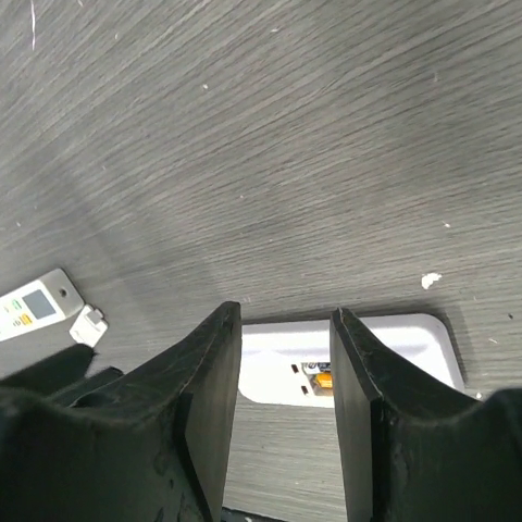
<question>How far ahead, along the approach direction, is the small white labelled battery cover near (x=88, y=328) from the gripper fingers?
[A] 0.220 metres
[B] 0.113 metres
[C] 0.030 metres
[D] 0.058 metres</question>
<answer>[B] 0.113 metres</answer>
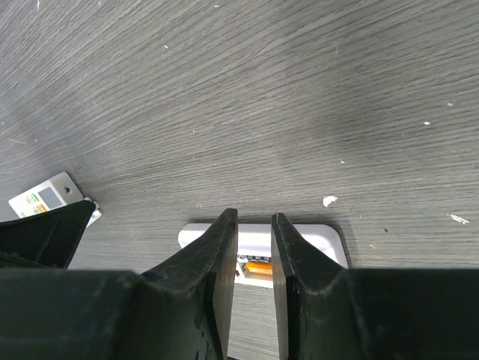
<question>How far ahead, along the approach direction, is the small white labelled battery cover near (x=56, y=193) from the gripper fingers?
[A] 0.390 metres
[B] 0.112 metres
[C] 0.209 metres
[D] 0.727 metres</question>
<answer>[B] 0.112 metres</answer>
